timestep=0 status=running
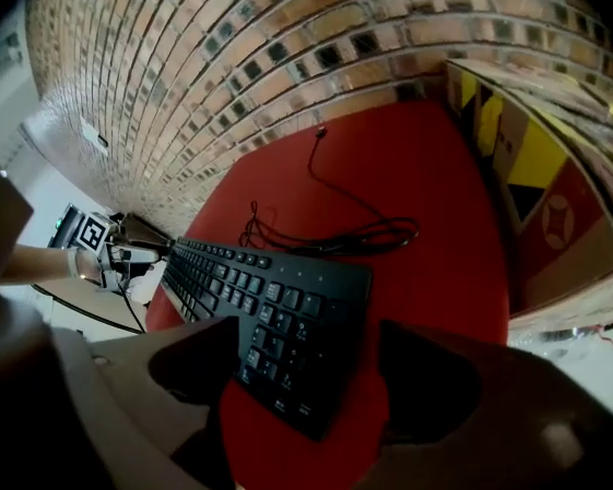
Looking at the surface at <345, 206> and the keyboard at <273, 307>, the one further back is the surface at <345, 206>.
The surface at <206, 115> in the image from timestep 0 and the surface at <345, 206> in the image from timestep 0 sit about 0.555 m from each other.
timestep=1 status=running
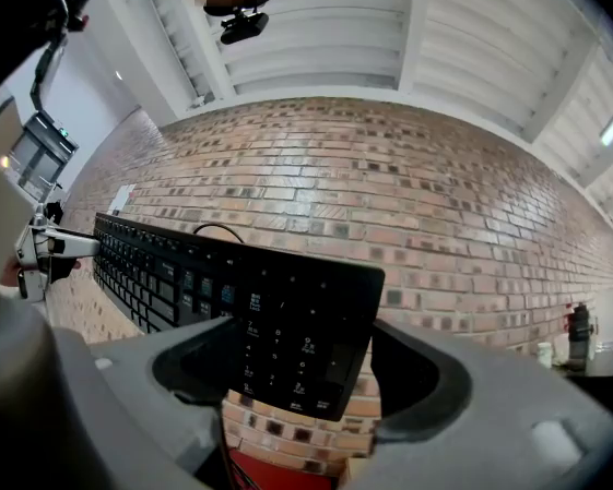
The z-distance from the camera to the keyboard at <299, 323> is 0.093 m.
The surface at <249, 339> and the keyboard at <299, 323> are 0.037 m apart.
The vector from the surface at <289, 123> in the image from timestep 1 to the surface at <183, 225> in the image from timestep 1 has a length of 0.728 m.
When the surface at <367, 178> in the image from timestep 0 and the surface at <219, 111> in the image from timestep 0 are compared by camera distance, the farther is the surface at <219, 111> in the image from timestep 0.
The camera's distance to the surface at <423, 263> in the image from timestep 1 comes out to 0.433 m.
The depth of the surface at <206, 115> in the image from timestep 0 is 0.391 m.
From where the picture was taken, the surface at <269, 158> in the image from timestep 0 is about 0.376 m away.
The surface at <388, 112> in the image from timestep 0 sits 0.242 m from the camera.
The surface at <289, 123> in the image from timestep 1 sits 0.762 m from the camera.
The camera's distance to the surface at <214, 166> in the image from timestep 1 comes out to 0.697 m.
